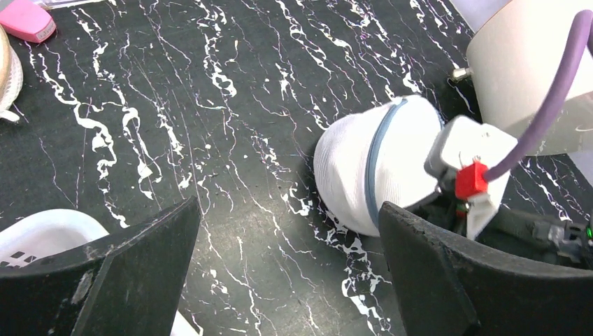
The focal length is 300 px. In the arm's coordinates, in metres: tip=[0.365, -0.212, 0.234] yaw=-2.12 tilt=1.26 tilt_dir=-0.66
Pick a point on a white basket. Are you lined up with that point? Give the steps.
White basket: at (54, 230)
Going straight down, the gripper lands at: (232, 254)
Offset right in the picture ≈ -0.144 m
Offset up in the picture ≈ 0.003 m
Picture right, in the arm's axes = (cos(yaw), sin(yaw)) = (cos(-2.12), sin(-2.12)) = (-0.522, -0.853)
Picture up, in the arm's axes = (-sin(yaw), cos(yaw)) = (0.853, -0.522)
Move = offset right × picture right + offset up × picture up = -0.144 × (-0.522, -0.853) + 0.003 × (0.853, -0.522) = (0.078, 0.121) m
Goal = tip + move = (0.365, -0.212) + (0.078, 0.121) = (0.443, -0.091) m
Distance to move = √(0.078² + 0.121²) = 0.144 m
Lined up (within 0.02 m)? 0.144 ≥ 0.02, so no
